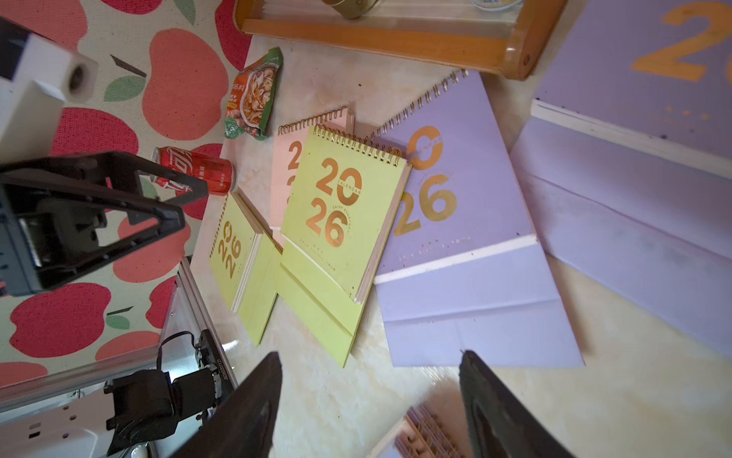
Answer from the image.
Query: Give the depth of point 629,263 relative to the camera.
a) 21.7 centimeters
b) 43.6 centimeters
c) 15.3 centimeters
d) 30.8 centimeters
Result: c
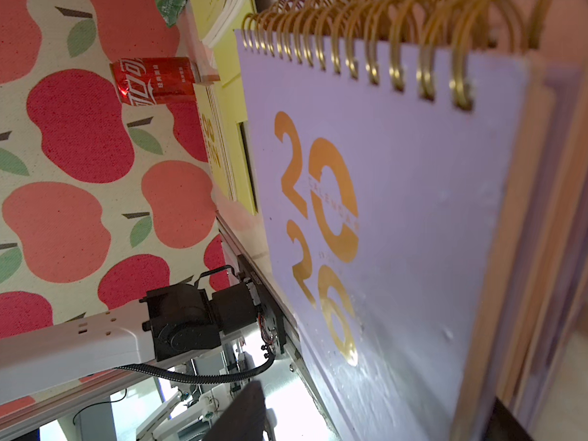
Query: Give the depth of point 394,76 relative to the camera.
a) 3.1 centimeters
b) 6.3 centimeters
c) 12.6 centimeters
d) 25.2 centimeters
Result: b
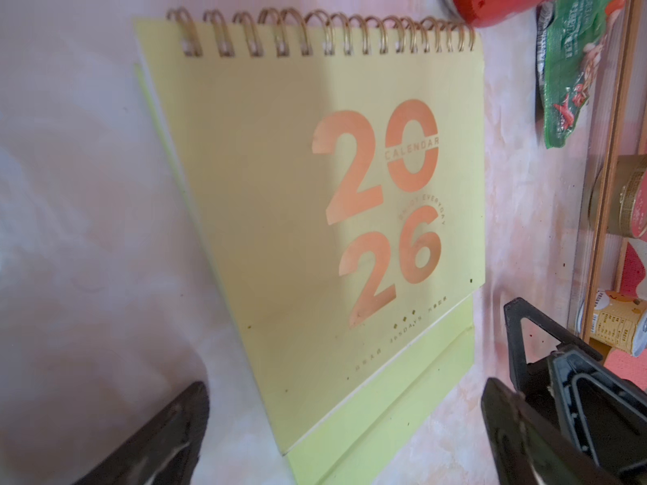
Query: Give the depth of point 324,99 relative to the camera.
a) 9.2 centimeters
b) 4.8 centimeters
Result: a
